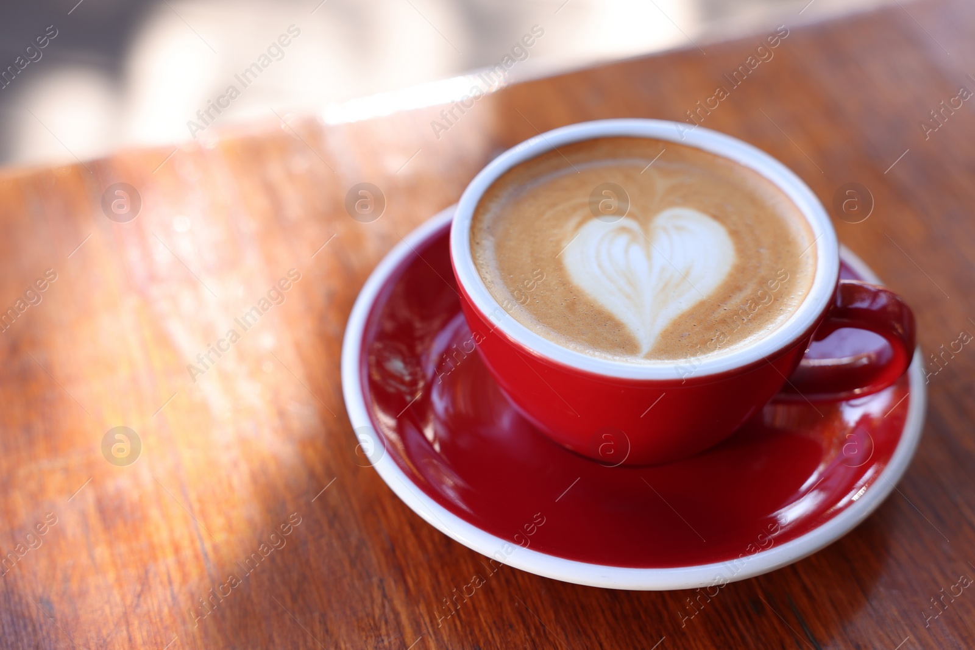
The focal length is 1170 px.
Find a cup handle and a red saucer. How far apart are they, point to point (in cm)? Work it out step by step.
Cup handle: at (858, 367), depth ≈ 31.3 cm
Red saucer: at (588, 497), depth ≈ 30.2 cm
Gap across the image ≈ 8.0 cm
Depth gap = 31.3 - 30.2 = 1.1 cm
Straight-line distance = √(gap across the image² + depth gap²) = √(8.0² + 1.1²) = 8.1 cm
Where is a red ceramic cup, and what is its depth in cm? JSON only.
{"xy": [677, 389], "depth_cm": 27.7}
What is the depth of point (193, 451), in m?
0.320
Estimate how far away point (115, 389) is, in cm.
33.3
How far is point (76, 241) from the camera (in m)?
0.368
